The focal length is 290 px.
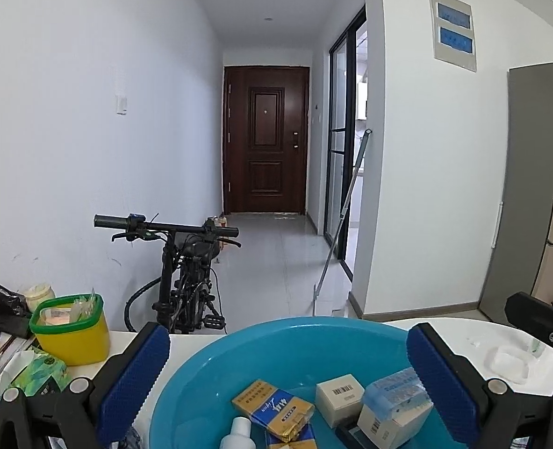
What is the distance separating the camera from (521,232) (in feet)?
4.230

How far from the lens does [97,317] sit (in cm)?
37.5

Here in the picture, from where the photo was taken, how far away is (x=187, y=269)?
4.276 feet

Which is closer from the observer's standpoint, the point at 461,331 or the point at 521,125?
the point at 461,331

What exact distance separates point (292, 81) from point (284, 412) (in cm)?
415.1

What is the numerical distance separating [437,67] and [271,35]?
2.494 metres

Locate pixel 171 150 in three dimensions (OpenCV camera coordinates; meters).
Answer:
(-0.724, -0.515, 1.850)

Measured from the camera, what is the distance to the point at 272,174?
13.641 feet

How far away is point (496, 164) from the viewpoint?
141.6cm

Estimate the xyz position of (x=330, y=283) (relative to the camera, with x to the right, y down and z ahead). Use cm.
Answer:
(43.2, 47.2, 225.0)

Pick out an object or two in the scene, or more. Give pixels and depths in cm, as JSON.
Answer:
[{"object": "dark case", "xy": [359, 445], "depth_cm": 24.3}, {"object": "blue plastic basin", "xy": [214, 360], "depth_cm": 30.5}, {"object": "white dish", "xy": [509, 363], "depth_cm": 34.7}, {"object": "bicycle", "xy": [186, 281], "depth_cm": 127.4}, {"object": "small white box", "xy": [341, 395], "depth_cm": 29.7}]

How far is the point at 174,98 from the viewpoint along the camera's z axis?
1.785m

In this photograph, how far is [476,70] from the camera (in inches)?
49.10

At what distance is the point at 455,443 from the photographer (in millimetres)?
193

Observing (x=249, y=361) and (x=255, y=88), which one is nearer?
(x=249, y=361)

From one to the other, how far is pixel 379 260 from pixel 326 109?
2.111 metres

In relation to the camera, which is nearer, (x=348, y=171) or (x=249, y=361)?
(x=249, y=361)

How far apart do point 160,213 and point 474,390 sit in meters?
1.804
